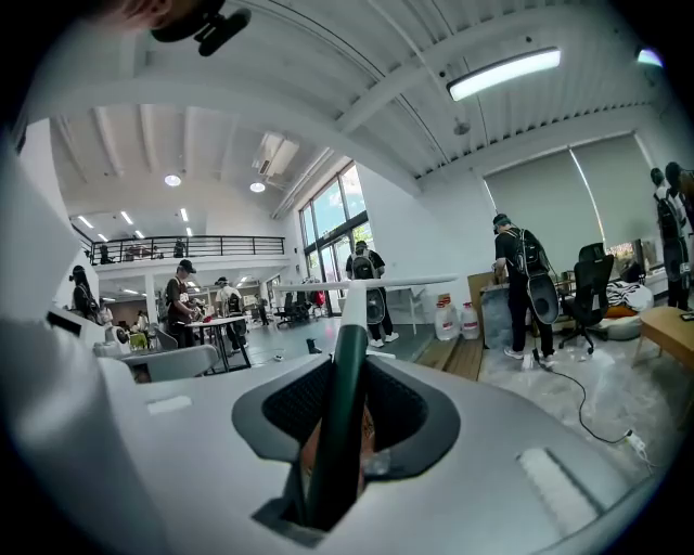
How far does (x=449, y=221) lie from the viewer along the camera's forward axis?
95.57 inches

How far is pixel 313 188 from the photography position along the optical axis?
5221 mm

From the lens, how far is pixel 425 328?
2462mm

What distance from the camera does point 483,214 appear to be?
2.04 metres

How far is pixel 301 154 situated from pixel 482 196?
17.042 feet

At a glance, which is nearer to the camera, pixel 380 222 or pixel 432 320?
pixel 432 320

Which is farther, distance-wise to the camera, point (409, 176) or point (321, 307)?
point (321, 307)

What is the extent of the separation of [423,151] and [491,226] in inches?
59.97

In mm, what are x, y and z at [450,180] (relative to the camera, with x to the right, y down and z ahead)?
(1735, -1585, 2297)

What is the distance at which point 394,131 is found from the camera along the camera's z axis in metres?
1.57

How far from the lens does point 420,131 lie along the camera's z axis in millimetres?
1569

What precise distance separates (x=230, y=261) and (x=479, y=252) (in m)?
7.27

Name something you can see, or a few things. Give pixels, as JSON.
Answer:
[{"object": "handle", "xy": [338, 402]}, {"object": "blade", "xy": [387, 283]}]

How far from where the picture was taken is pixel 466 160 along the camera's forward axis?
1.99 meters

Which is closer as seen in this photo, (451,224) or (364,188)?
(451,224)

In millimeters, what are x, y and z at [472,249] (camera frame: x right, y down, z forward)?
(1965, -374, 2224)

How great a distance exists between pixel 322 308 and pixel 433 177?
4946 mm

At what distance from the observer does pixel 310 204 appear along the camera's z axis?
5913 millimetres
